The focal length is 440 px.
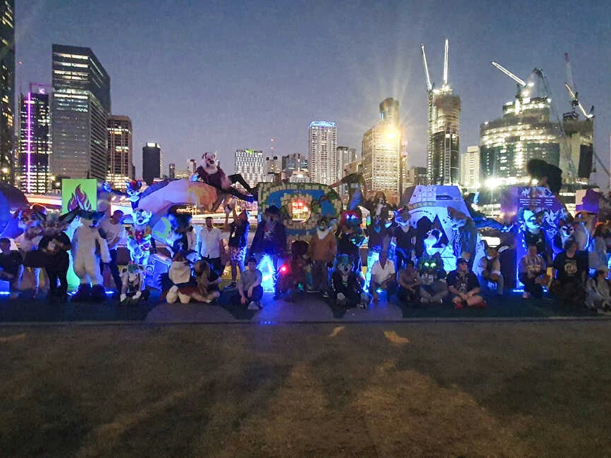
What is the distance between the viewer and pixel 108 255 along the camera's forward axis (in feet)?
26.8

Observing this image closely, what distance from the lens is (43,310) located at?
7.21 m

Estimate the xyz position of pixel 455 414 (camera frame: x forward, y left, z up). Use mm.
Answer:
(3861, -1287, -1600)

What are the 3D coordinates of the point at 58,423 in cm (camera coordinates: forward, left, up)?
(347, 199, -157)

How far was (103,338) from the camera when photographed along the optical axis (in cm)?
587

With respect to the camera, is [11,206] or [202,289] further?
[11,206]

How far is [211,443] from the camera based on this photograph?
324cm

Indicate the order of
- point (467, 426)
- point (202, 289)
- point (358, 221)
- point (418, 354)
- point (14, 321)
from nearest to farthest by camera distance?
point (467, 426)
point (418, 354)
point (14, 321)
point (202, 289)
point (358, 221)

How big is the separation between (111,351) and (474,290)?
20.3ft

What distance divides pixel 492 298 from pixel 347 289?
3.10m

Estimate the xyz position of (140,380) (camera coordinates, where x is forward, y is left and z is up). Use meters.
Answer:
(4.41, 1.68, -1.54)

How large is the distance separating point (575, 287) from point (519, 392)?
5.00 meters

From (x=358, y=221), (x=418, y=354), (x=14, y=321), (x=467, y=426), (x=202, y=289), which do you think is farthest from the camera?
(x=358, y=221)

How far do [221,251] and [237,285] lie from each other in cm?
76

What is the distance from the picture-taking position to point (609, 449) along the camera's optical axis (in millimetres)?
3360

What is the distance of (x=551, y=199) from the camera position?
10383 millimetres

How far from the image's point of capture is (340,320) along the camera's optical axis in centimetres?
719

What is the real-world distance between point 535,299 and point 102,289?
828 cm

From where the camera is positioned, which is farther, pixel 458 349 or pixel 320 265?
pixel 320 265

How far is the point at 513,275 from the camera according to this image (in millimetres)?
9726

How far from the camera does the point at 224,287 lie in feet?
30.7

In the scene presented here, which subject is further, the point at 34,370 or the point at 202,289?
the point at 202,289

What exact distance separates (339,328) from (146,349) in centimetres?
281
